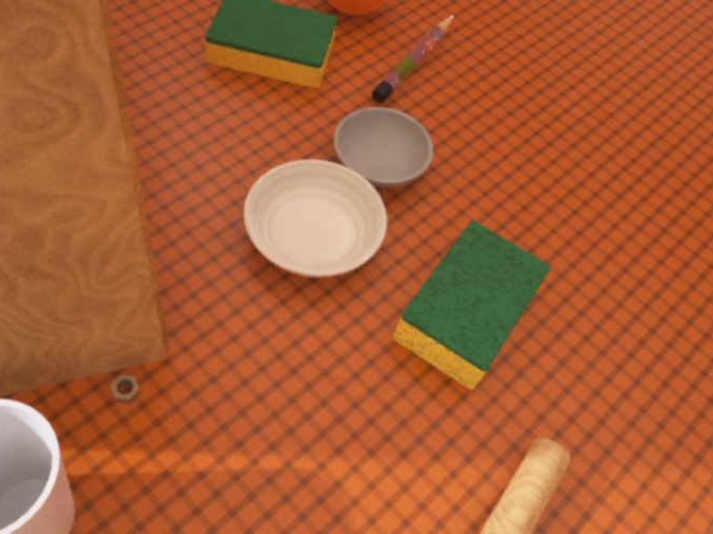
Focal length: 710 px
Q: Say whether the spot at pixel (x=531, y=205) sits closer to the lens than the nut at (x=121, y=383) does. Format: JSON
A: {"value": false}
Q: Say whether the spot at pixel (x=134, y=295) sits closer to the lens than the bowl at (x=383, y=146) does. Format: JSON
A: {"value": true}
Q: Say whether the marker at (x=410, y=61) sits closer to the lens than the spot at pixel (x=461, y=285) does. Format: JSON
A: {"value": false}
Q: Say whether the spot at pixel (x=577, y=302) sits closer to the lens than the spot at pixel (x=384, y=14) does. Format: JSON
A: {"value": true}
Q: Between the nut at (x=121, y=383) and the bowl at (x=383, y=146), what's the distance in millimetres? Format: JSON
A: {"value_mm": 287}
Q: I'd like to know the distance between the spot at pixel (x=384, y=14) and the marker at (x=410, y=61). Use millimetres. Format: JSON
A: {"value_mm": 84}
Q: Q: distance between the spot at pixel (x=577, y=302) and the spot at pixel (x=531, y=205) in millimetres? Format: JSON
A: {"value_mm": 94}
